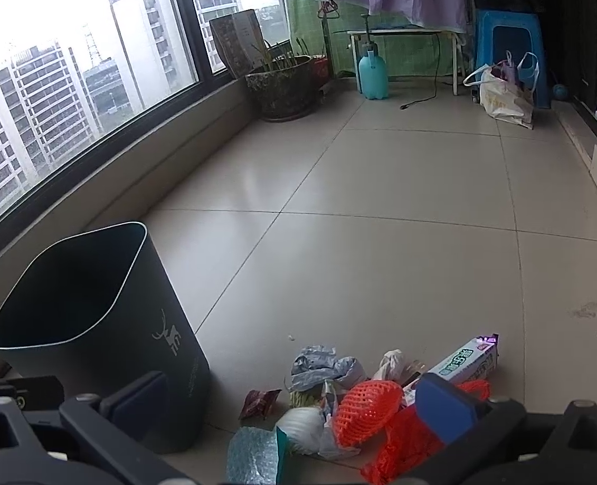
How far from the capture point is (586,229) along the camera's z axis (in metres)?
0.768

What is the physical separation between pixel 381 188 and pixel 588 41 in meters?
1.315

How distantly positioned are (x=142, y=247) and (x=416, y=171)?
86.0 centimetres

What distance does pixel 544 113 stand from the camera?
1.408 m

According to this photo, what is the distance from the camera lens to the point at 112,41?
111.4 cm

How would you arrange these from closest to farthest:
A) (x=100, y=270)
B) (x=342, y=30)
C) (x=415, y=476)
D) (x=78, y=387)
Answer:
(x=415, y=476), (x=78, y=387), (x=100, y=270), (x=342, y=30)

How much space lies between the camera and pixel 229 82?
1.683 m

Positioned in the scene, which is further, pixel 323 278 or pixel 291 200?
pixel 291 200

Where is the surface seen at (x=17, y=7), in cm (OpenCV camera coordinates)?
(-79.4, -70.7, 75.8)

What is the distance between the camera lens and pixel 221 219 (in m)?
1.050

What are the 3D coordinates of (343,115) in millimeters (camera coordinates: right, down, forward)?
(188, -539, 1600)

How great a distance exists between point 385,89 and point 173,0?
3.390ft

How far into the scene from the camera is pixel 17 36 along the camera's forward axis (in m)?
0.787

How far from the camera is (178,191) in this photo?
127.2 centimetres

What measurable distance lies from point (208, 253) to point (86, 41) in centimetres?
83.7

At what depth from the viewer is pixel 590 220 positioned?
79.4 centimetres

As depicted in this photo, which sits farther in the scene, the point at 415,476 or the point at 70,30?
the point at 70,30

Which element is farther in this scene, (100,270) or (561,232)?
(561,232)

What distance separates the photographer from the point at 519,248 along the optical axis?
0.757 m

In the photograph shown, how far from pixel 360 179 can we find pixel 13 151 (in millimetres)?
991

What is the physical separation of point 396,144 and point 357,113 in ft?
1.350

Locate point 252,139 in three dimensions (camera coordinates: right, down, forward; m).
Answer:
(-0.186, -0.421, 1.550)

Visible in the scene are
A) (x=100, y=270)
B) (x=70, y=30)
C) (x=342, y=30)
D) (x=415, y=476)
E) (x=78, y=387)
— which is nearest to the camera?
(x=415, y=476)
